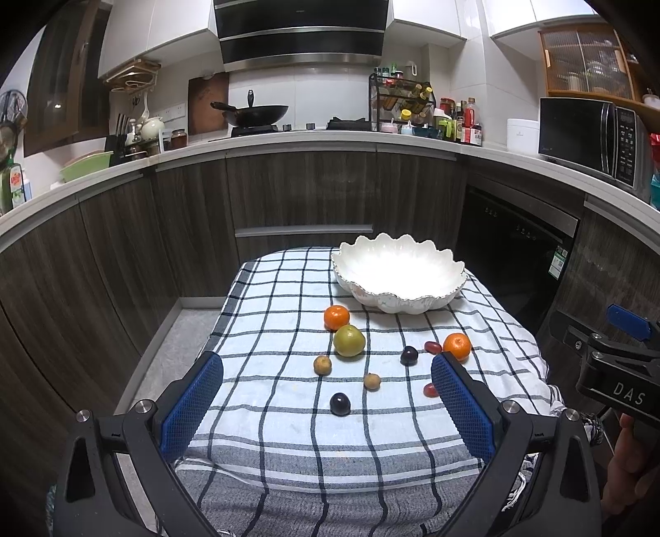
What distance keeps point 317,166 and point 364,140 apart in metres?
0.20

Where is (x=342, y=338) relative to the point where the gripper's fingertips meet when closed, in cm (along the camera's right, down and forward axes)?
(2.1, 4.7, 23.0)

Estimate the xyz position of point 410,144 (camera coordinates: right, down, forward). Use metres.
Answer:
(0.316, -0.525, 0.834)

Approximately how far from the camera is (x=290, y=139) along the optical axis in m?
0.81

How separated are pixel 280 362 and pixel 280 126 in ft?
4.43

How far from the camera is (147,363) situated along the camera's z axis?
83.4 cm

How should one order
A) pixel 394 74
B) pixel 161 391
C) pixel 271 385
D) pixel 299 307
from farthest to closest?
pixel 394 74, pixel 161 391, pixel 299 307, pixel 271 385

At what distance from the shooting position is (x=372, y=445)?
24.7 cm

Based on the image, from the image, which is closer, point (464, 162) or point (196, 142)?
point (464, 162)

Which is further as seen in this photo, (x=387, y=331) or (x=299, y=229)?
(x=299, y=229)

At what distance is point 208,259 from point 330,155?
69.2 cm

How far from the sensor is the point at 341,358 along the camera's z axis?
1.222 feet

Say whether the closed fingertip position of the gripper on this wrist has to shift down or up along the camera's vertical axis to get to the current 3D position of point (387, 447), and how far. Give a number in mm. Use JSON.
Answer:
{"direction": "down", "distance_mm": 156}

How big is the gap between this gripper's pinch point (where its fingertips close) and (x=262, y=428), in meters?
0.21

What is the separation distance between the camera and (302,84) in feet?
3.64

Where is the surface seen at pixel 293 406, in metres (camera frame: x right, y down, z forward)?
(-0.044, 0.160, 0.299)

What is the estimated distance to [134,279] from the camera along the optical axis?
783mm

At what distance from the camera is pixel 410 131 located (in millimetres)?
1003

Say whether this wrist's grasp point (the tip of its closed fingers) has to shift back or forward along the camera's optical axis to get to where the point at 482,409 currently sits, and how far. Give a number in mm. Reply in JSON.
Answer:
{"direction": "back", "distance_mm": 66}

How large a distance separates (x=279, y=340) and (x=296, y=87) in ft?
4.56

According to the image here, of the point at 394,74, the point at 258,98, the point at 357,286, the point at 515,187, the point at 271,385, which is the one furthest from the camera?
the point at 258,98

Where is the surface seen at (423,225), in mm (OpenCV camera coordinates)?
(422, -247, 1039)

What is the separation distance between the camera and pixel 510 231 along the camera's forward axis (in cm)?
66.6

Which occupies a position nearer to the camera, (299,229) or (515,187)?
(515,187)

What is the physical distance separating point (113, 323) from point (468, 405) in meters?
0.99

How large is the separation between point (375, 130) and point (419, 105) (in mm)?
314

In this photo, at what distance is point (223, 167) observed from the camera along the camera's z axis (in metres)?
0.86
